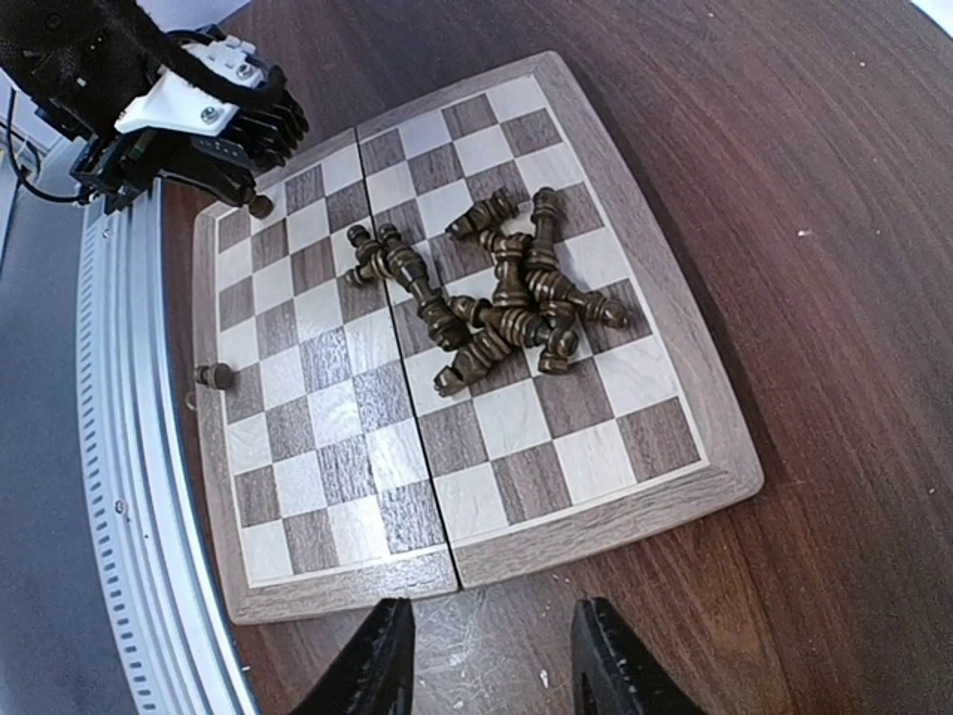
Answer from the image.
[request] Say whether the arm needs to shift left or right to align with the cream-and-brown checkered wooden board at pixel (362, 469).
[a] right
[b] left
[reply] [b] left
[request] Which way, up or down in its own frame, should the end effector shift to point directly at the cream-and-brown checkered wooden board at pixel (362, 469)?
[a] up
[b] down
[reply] [b] down
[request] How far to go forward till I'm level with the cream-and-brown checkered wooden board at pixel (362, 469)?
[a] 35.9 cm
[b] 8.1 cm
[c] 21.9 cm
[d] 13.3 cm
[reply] [d] 13.3 cm
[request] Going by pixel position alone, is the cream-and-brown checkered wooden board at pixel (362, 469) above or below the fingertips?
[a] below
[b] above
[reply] [b] above
